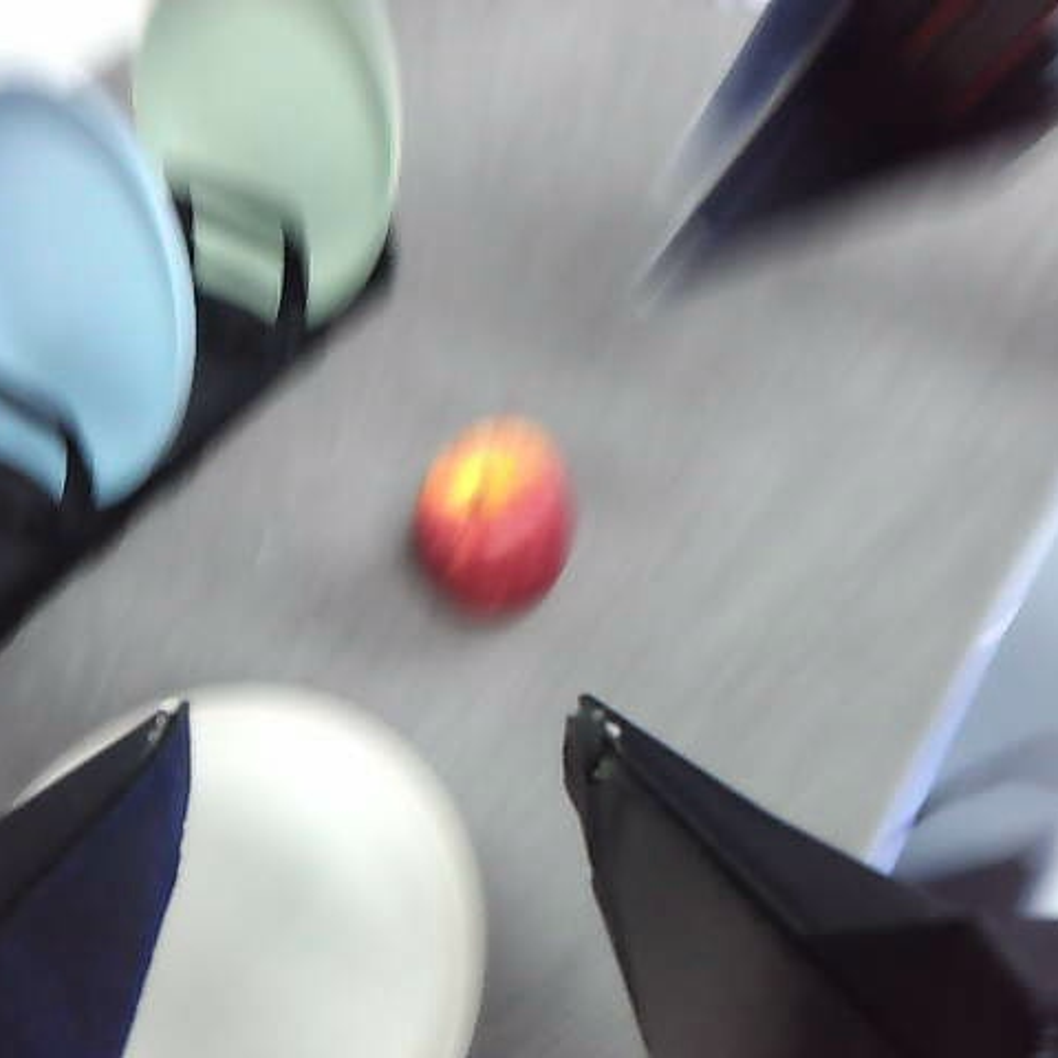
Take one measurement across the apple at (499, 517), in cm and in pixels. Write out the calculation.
Real span: about 7.0 cm
Endpoints: (413, 517), (571, 517)
Span in pixels = 571 - 413 = 158 px
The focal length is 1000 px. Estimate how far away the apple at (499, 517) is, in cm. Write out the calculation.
Depth = focal length * real span / span in pixels = 1000 * 7.0 / 158 = 44.3 cm
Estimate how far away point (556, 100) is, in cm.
73.6
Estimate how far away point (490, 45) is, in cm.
79.6
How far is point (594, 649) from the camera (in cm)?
45.1
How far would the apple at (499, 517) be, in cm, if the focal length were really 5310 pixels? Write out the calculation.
Depth = focal length * real span / span in pixels = 5310 * 7.0 / 158 = 235.3 cm
